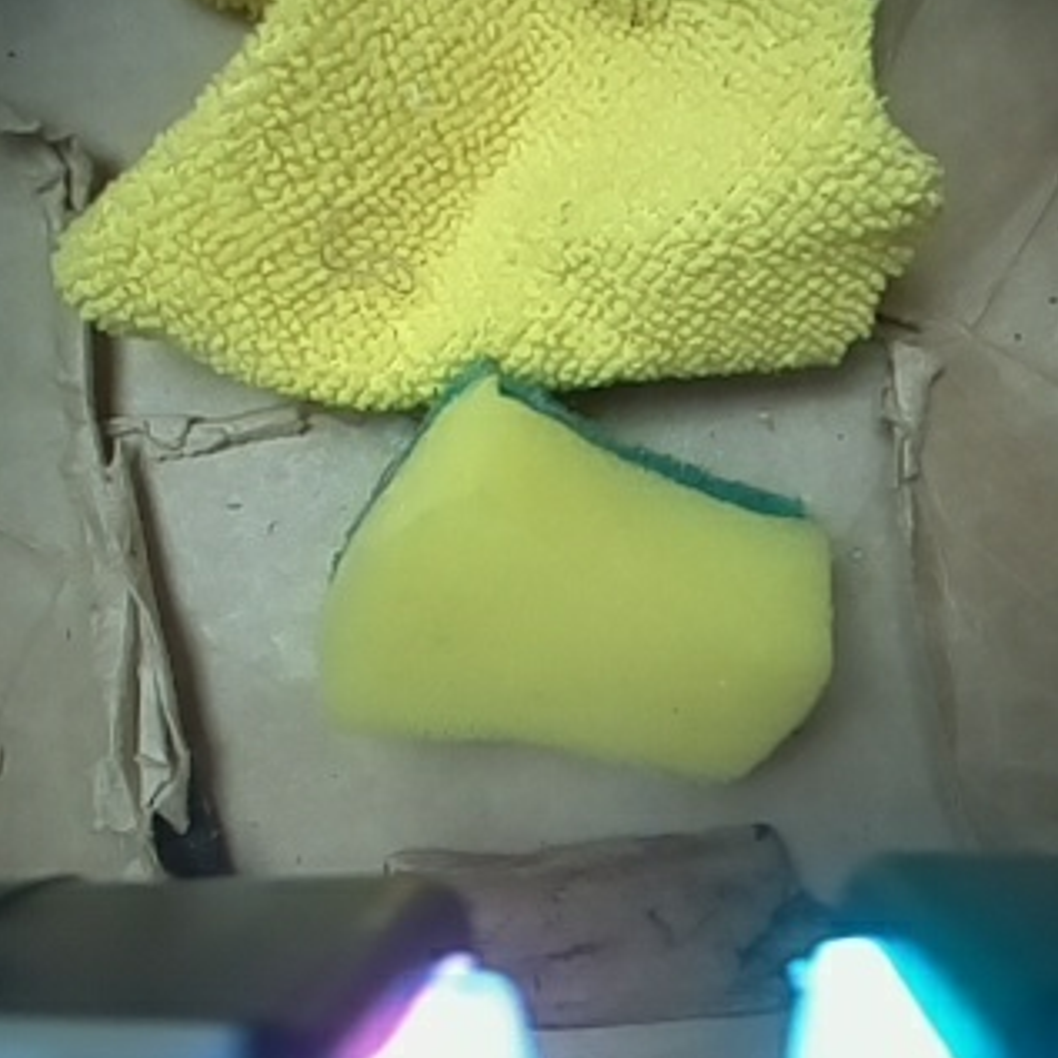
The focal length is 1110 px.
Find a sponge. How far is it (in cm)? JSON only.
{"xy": [555, 589], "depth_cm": 12.5}
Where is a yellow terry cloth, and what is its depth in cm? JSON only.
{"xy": [549, 121], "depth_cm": 12.9}
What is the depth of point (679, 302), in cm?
12.1
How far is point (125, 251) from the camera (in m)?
0.118
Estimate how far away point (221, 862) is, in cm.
15.4
